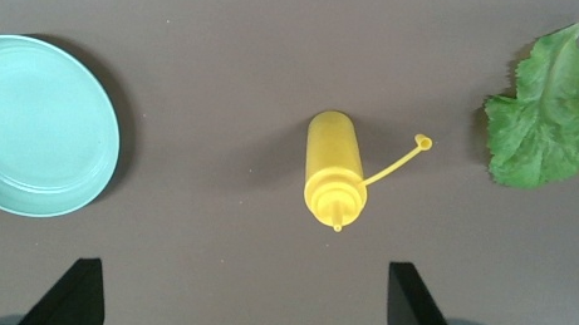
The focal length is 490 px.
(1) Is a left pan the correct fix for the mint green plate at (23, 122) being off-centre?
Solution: Yes.
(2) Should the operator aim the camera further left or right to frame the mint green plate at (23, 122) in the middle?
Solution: Left.
